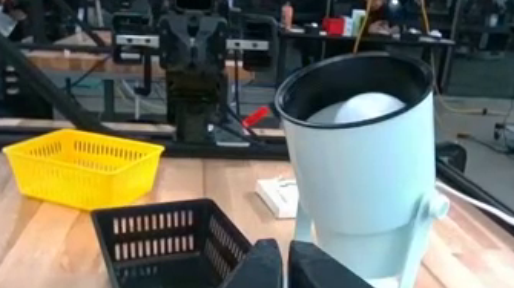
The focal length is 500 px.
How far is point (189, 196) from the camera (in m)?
0.610
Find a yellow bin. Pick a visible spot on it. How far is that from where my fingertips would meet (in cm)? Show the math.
Where the fingertips would meet: pixel (295, 269), depth ≈ 10.9 cm
Yellow bin: pixel (80, 169), depth ≈ 52.6 cm
Forward = object depth - fingertip depth = 52.6 - 10.9 = 41.7 cm
Right of the fingertips ≈ -18.6 cm
Down from the fingertips ≈ -3.5 cm
Distance = sqrt(forward^2 + right^2 + down^2) = sqrt(41.7^2 + (-18.6)^2 + (-3.5)^2) = 45.8 cm
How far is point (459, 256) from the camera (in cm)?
51.5
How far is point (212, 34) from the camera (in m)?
0.552
